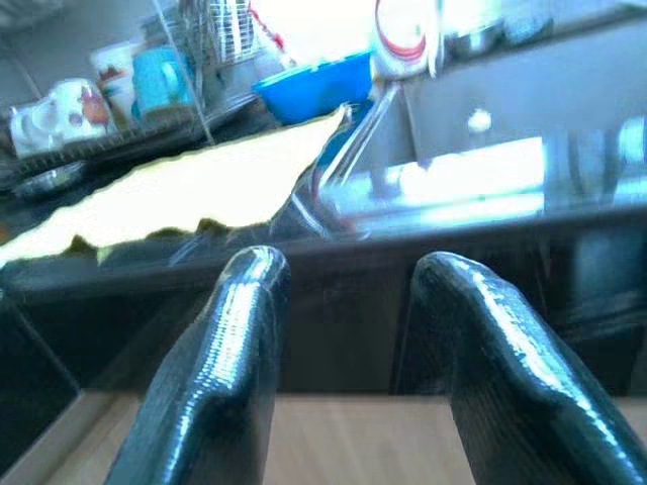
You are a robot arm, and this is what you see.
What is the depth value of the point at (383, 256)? The camera is 19.0 cm from the point at (383, 256).
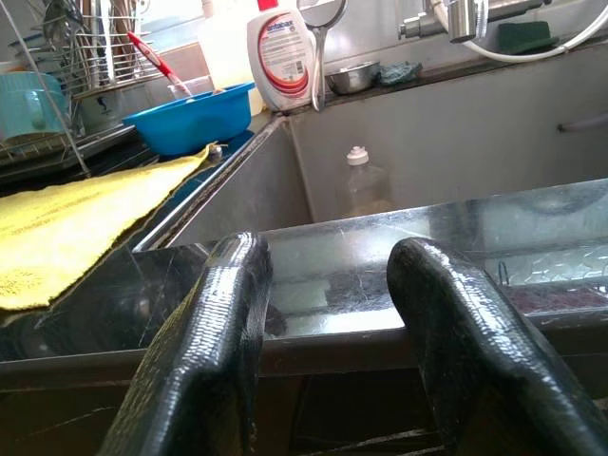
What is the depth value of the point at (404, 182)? The camera is 59.6 cm from the point at (404, 182).
